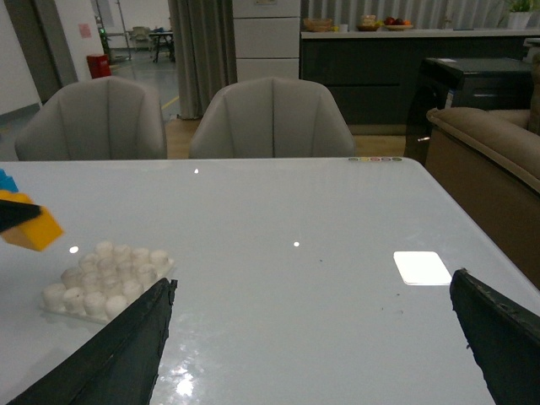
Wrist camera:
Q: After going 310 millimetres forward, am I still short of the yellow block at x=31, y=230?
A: no
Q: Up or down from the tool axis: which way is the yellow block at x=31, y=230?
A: down
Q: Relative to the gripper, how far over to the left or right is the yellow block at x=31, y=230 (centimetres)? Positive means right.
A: -24.2
